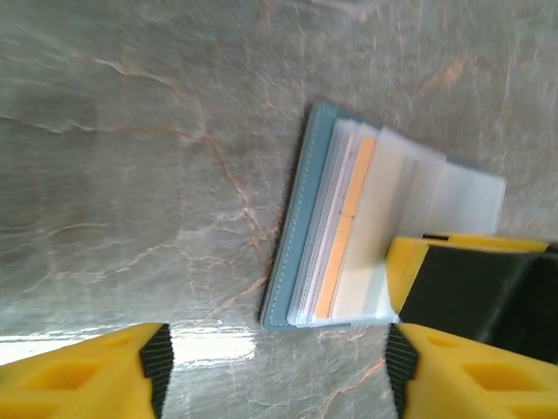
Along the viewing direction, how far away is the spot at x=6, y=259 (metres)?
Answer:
0.109
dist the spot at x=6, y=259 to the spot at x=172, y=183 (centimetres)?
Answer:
5.6
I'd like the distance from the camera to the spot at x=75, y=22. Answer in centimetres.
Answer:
10.7
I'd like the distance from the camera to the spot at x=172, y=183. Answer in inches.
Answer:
5.2
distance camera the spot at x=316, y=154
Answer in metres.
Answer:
0.163
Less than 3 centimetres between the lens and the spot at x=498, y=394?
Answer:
No
